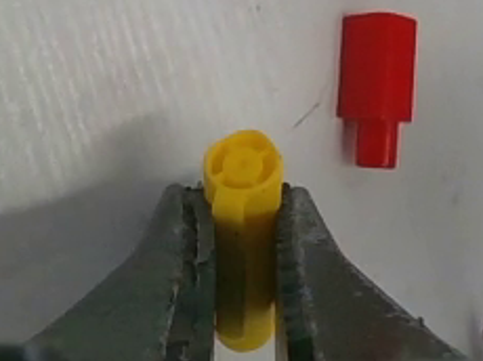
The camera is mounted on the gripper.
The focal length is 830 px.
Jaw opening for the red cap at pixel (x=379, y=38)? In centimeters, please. 1.6
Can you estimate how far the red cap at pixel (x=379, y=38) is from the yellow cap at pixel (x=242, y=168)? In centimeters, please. 6.1
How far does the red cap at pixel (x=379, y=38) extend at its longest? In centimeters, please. 3.3
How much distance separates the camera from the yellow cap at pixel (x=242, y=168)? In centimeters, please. 12.6
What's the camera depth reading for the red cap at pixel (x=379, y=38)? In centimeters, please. 17.5
